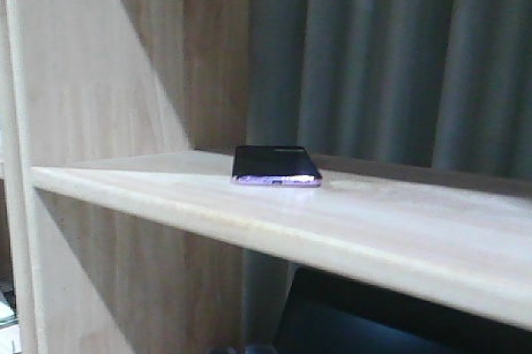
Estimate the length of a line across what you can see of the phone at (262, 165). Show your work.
Physical size: about 7.4 cm
Edges: (233, 164), (315, 167)
Size in the image = sqrt((315 - 233)^2 + (167 - 164)^2) = 82 px
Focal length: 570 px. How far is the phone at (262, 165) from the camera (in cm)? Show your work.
Distance = focal length * physical size / size in the image = 570 * 7.4 / 82 = 51.4 cm
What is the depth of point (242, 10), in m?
0.679
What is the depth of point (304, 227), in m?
0.336
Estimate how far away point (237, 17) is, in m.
0.673
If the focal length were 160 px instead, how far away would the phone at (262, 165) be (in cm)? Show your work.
Distance = focal length * physical size / size in the image = 160 * 7.4 / 82 = 14.4 cm
